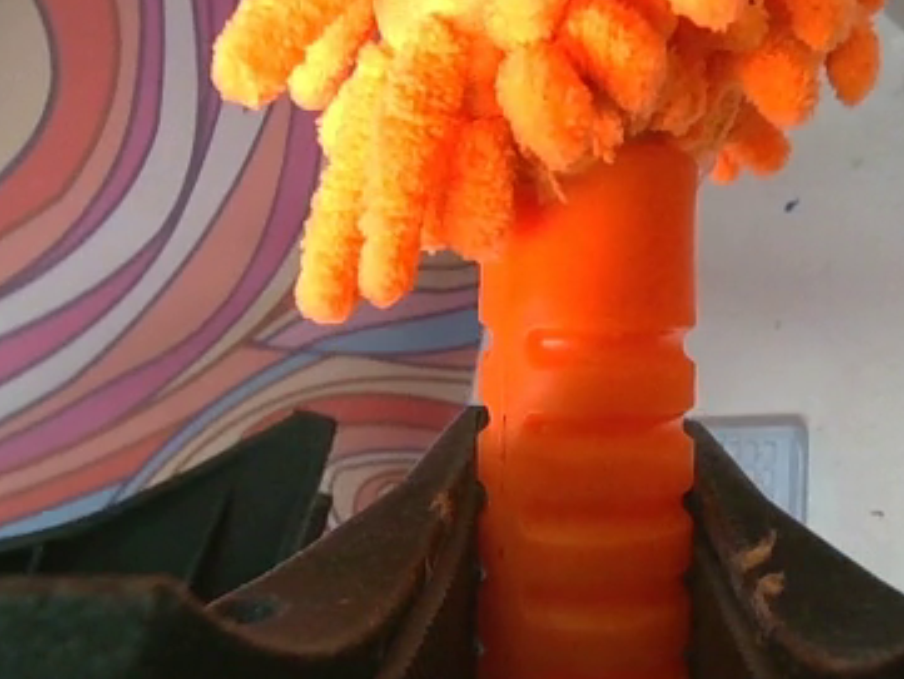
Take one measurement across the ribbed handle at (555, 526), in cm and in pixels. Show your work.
Real span ≈ 2.2 cm
Edges: (483, 526), (689, 528)
Span in the image = √((689 - 483)² + (528 - 526)²) = 206 px
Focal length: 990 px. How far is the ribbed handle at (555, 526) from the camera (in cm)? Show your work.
Depth = focal length · real span / span in the image = 990 · 2.2 / 206 = 10.6 cm
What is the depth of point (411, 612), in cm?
7.8
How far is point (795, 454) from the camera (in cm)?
49.3
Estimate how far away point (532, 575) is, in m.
0.102
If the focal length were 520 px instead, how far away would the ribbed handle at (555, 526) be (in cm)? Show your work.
Depth = focal length · real span / span in the image = 520 · 2.2 / 206 = 5.6 cm
